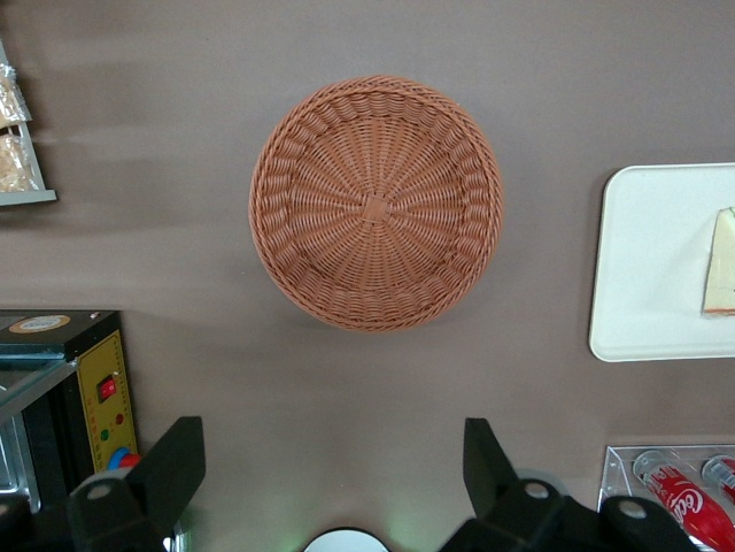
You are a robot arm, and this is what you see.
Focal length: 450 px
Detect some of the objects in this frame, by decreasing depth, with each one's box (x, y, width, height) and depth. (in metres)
1. red Coca-Cola bottle: [633, 451, 102, 101]; 0.578 m
2. white rectangular tray: [589, 163, 146, 199]; 0.577 m
3. round wicker basket: [249, 76, 254, 255]; 0.554 m
4. gray rack: [0, 41, 57, 166]; 0.534 m
5. black and yellow machine: [0, 310, 138, 201]; 0.497 m

